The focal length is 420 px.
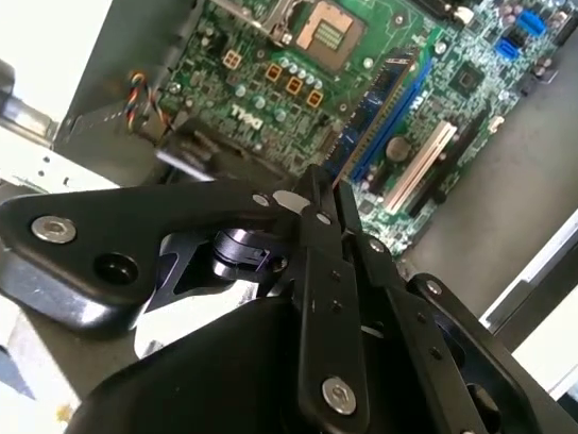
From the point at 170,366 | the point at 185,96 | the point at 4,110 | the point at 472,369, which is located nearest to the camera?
the point at 170,366

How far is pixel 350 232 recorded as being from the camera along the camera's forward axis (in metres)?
0.130

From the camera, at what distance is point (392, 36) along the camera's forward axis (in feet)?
1.019

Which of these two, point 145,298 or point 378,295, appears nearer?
point 145,298

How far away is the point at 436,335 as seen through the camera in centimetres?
8.8

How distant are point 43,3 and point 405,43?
24.0 cm

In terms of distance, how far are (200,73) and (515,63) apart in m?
0.246

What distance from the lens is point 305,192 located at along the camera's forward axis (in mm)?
147

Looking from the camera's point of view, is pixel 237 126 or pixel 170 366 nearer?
pixel 170 366

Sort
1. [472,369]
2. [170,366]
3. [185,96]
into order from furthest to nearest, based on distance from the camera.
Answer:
[185,96], [472,369], [170,366]

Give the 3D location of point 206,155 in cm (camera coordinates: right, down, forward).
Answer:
(-4.6, -3.4, 23.7)

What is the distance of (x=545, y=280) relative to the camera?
0.704 feet

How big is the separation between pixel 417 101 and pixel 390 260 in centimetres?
24.5

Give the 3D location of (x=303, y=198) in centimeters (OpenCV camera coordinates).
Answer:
(0.5, -0.6, 13.6)

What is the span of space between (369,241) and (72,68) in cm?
14.8

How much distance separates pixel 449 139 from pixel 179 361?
32.2cm

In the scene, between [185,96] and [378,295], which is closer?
[378,295]

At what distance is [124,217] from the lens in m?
0.082

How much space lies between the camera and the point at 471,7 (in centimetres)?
29.5

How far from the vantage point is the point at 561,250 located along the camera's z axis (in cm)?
21.1

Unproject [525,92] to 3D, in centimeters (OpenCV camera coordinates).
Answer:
(18.7, -9.9, 32.1)

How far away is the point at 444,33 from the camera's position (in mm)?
310

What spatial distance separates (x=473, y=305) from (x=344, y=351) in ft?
0.775
